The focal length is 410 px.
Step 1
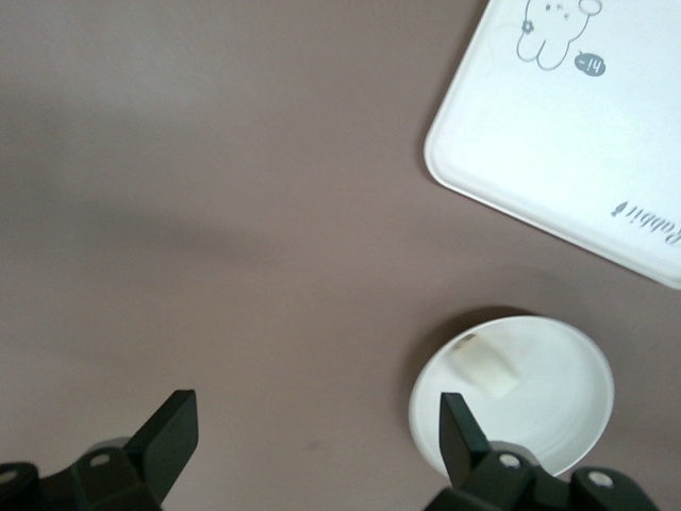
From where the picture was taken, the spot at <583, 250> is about 39 centimeters away.
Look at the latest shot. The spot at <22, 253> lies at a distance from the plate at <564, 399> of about 56 centimeters.
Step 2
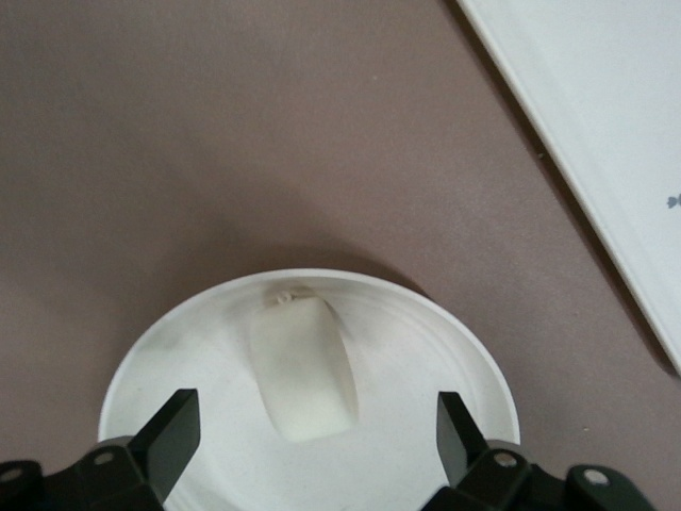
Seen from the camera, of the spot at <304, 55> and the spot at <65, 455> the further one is the spot at <65, 455>.
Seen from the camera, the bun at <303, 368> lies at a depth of 18 centimeters.
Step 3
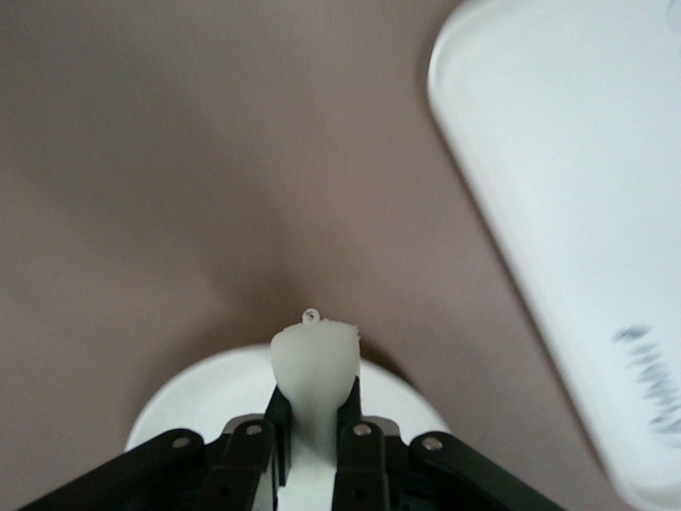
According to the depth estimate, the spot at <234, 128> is 21 centimeters from the camera.
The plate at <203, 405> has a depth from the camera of 24 centimeters.
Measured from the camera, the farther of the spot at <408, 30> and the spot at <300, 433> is the spot at <408, 30>.
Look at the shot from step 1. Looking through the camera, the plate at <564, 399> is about 43 centimeters away.
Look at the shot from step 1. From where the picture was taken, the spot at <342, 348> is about 42 centimeters away.
